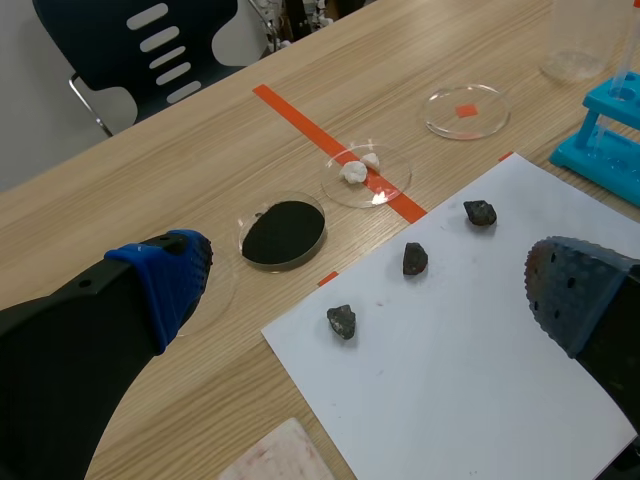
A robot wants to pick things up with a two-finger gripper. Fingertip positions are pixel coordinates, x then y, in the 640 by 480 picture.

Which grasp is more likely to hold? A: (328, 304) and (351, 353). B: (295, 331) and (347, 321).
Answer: A

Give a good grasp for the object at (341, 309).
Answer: [[317, 329], [370, 323]]

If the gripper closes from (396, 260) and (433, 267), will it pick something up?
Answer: Yes

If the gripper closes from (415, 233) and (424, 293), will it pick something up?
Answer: Yes

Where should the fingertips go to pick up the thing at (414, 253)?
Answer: [[390, 261], [439, 263]]

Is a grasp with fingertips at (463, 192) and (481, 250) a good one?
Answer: Yes

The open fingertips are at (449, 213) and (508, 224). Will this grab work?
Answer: Yes

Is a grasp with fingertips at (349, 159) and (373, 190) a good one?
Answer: Yes

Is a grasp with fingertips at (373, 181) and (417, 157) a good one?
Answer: No

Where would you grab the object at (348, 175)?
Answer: [[328, 190], [391, 152]]

